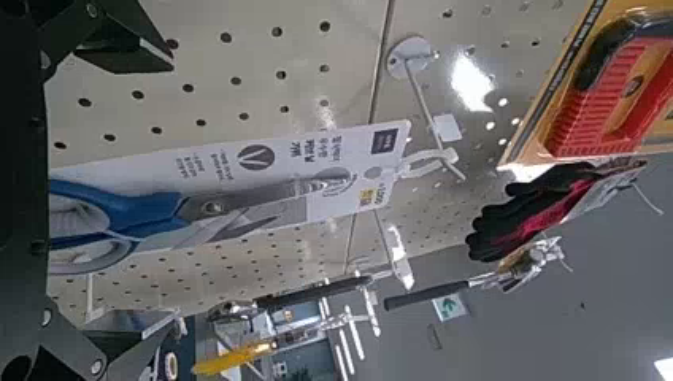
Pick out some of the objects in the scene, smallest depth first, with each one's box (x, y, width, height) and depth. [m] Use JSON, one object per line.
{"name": "blue-handled scissors", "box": [49, 179, 284, 96], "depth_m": 0.158}
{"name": "red plastic tool", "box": [544, 14, 129, 143], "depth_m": 0.209}
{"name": "metal pegboard hook", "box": [386, 37, 81, 144], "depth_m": 0.238}
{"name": "black-handled tool", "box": [206, 275, 169, 49], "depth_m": 0.295}
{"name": "black and red glove", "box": [465, 162, 138, 100], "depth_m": 0.354}
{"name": "green exit sign", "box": [432, 294, 36, 28], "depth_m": 2.620}

